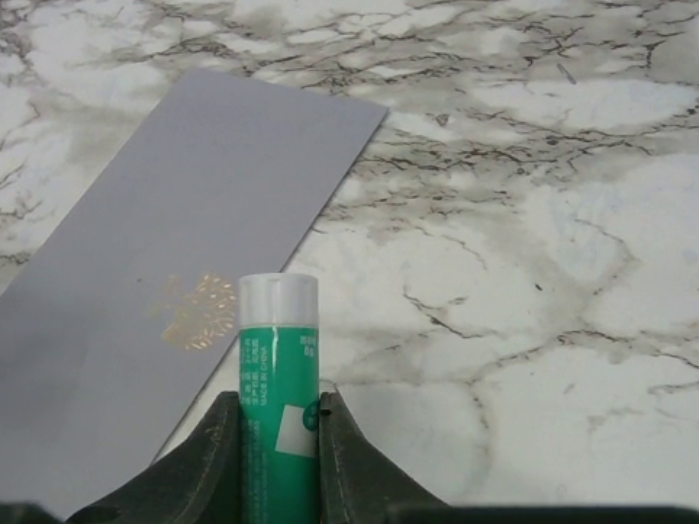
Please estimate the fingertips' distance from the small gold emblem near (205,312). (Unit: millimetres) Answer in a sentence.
The gap is 69mm.
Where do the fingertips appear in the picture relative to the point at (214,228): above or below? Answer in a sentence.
The fingertips appear below the point at (214,228) in the picture.
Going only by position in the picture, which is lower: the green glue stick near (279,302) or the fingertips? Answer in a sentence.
The fingertips are lower in the picture.
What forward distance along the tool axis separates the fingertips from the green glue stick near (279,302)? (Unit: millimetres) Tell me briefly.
Estimated 8mm.
